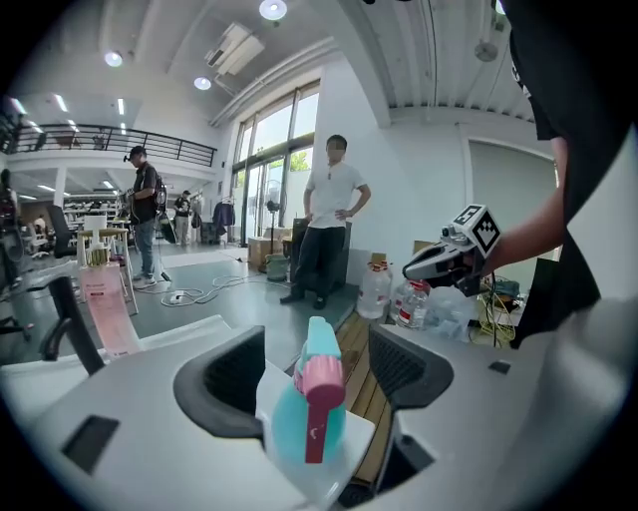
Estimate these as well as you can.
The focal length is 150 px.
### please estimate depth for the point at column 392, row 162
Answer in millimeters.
Roughly 1886 millimeters.

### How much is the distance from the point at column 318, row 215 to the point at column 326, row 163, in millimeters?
Approximately 1660 millimeters.

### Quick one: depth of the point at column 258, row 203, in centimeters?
Depth: 390.9 centimeters.

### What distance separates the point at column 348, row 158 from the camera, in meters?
Roughly 2.208 meters from the viewpoint.

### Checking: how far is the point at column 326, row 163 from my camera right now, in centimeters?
I'd estimate 241.2 centimeters.

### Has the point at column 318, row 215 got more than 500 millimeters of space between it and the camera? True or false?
true

